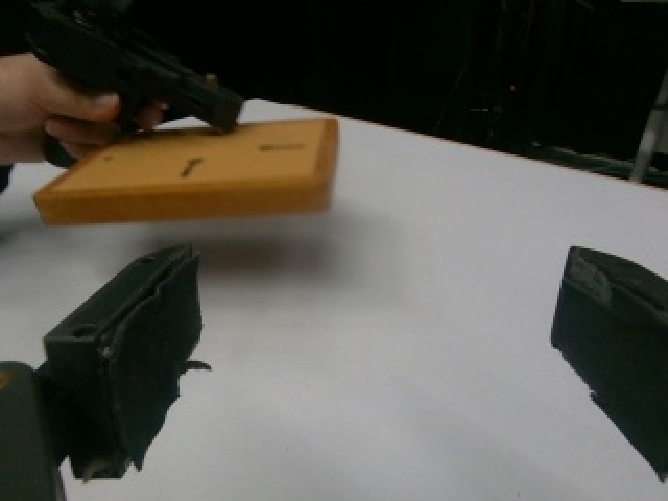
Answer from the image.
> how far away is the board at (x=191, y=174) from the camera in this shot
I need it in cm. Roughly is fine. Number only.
26
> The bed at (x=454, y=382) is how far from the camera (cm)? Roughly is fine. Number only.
can't see any bed
